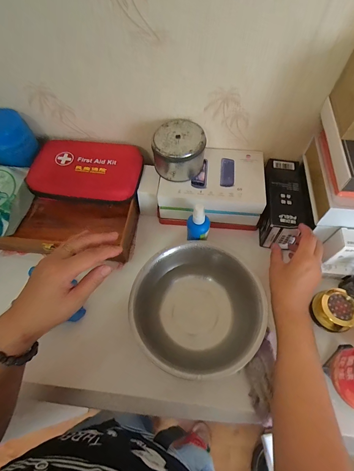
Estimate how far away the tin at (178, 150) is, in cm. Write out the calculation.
Edge pixels: (178, 118), (178, 182)
Real size: about 11.6 cm
Size in the image = 182 - 118 = 64 px
Focal length: about 250 px
Depth = focal length * real size / size in the image = 250 * 11.6 / 64 = 45.3 cm
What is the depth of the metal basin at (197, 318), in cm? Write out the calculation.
Edge pixels: (127, 310), (267, 310)
Real size: about 23.3 cm
Size in the image = 267 - 127 = 140 px
Depth = focal length * real size / size in the image = 250 * 23.3 / 140 = 41.6 cm
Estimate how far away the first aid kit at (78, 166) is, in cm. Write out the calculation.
Edge pixels: (30, 166), (141, 174)
Real size: about 22.0 cm
Size in the image = sqrt((141 - 30)^2 + (174 - 166)^2) = 111 px
Depth = focal length * real size / size in the image = 250 * 22.0 / 111 = 49.5 cm
